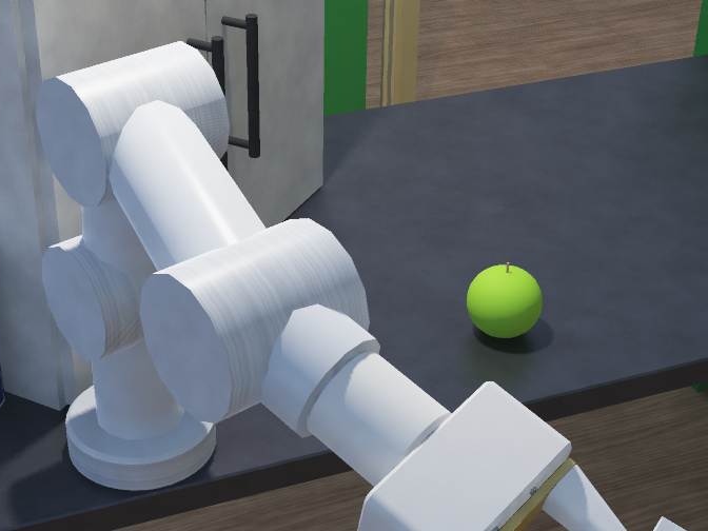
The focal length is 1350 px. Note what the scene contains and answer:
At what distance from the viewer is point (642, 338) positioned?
1.292 m

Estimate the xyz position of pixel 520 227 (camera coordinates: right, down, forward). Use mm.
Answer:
(181, -42, 1467)

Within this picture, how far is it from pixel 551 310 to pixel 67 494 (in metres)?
0.511

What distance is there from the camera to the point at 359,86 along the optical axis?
2.539m

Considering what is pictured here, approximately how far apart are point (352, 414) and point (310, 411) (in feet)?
0.093

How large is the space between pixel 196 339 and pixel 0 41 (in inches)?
14.10

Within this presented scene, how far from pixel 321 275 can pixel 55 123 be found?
26.6 centimetres

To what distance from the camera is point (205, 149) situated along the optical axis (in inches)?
35.26

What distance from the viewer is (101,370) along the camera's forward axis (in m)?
1.065

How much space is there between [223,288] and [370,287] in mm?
603

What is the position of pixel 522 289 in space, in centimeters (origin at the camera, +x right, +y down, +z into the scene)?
(15.6, 2.2, 125.2)

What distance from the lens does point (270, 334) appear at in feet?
2.510

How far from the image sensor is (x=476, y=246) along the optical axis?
56.34 inches

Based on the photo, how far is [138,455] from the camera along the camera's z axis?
1076 millimetres

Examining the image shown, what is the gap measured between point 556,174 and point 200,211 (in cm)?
81.3

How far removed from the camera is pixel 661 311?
4.371 feet

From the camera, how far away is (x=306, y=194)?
1.499 m

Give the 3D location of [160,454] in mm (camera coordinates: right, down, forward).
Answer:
(-155, 152, 1078)
